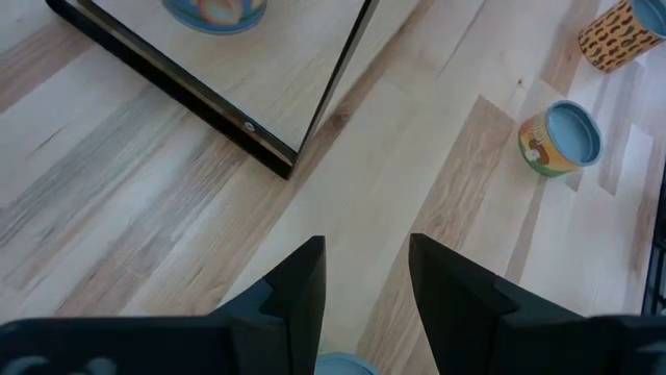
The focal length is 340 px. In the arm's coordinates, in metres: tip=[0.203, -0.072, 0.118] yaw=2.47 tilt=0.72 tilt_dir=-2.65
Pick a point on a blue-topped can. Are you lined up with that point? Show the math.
Blue-topped can: at (223, 17)
Going straight down, the gripper lands at: (289, 274)
Error right in the image ~ -0.058 m
Error up in the image ~ 0.158 m
Image right, in the arm's axes = (cos(yaw), sin(yaw)) = (cos(2.47), sin(2.47)) = (-0.783, 0.622)
Image up, in the arm's axes = (-sin(yaw), cos(yaw)) = (-0.622, -0.783)
Move = error right * image right + error up * image up = -0.058 * (-0.783, 0.622) + 0.158 * (-0.622, -0.783) = (-0.053, -0.160) m
Target = tip + move = (0.203, -0.072) + (-0.053, -0.160) = (0.150, -0.232) m
Length of the move = sqrt((-0.053)**2 + (-0.160)**2) = 0.169 m
Lined up (within 0.02 m)? 0.169 >= 0.02, so no
